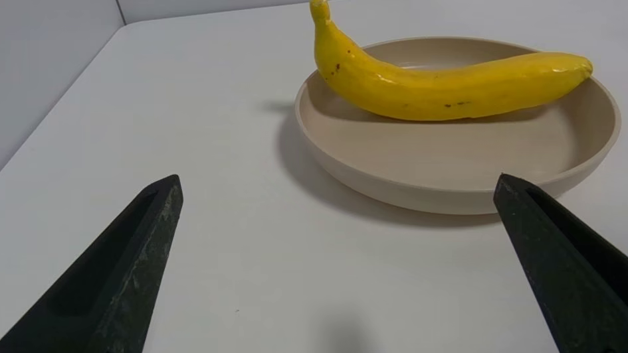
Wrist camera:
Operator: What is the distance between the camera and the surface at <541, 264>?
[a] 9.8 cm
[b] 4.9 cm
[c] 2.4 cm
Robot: [a]
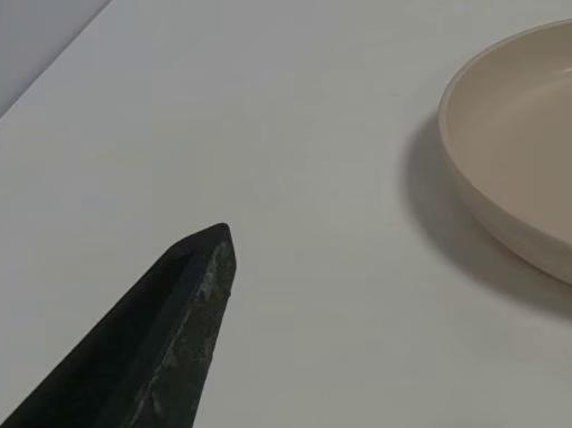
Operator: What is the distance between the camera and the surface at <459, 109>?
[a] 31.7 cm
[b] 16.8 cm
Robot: [a]
